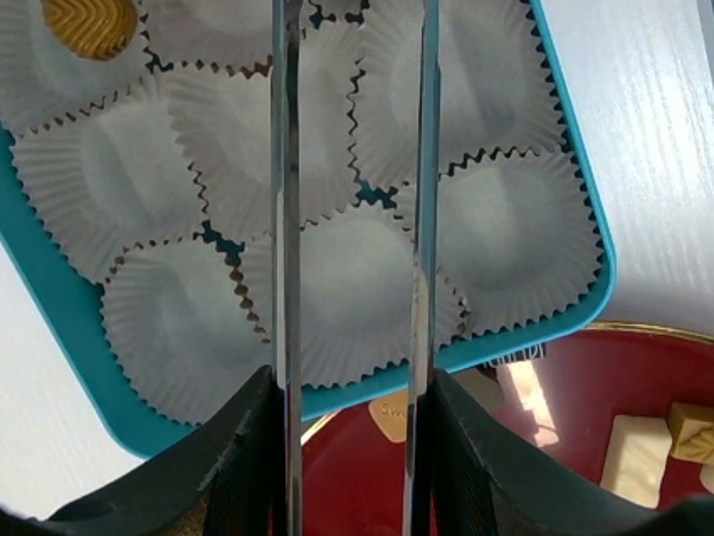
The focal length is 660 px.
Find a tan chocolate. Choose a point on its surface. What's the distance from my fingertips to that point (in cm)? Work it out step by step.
Where the fingertips would meet: pixel (351, 385), depth: about 14.9 cm
Tan chocolate: pixel (703, 430), depth: about 25.8 cm
Forward = object depth - fingertip depth = 25.8 - 14.9 = 10.9 cm
Right of the fingertips: about 13.6 cm
Down from the fingertips: about 3.2 cm
Distance = sqrt(forward^2 + right^2 + down^2) = sqrt(10.9^2 + 13.6^2 + 3.2^2) = 17.7 cm
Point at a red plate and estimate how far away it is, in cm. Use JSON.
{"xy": [617, 368], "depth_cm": 26.7}
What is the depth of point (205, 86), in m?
0.233
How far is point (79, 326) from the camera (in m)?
0.242
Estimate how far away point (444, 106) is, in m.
0.242
